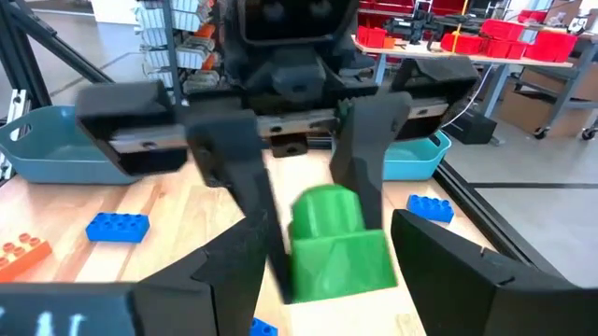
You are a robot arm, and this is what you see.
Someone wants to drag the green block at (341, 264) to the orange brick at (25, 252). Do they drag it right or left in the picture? left
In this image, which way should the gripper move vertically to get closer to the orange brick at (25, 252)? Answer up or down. down
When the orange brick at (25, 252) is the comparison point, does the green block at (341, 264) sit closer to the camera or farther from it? closer
